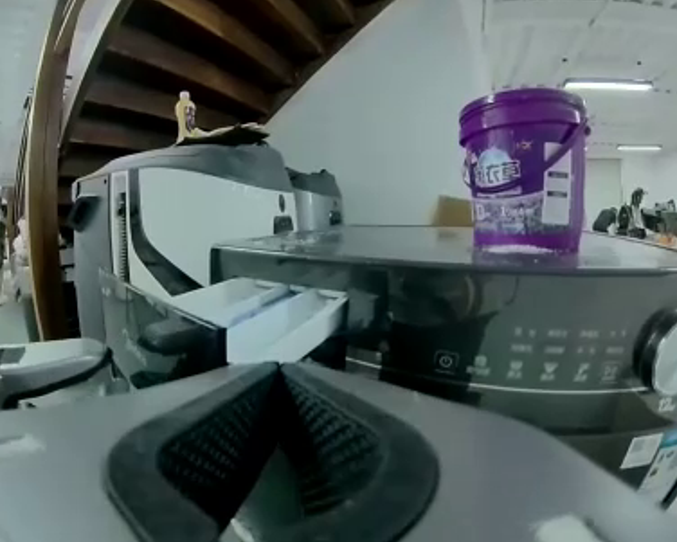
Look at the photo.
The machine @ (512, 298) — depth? 19.5 centimeters.
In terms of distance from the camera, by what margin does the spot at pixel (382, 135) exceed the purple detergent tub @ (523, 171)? 124.7 centimeters.
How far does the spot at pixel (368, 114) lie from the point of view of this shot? 149.8 centimeters.
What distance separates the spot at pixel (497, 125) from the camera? 26.1 centimeters.
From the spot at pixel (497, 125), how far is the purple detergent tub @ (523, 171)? 5.7 centimeters.
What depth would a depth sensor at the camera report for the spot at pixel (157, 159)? 50.8 centimeters.
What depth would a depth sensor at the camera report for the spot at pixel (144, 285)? 54.1 centimeters.
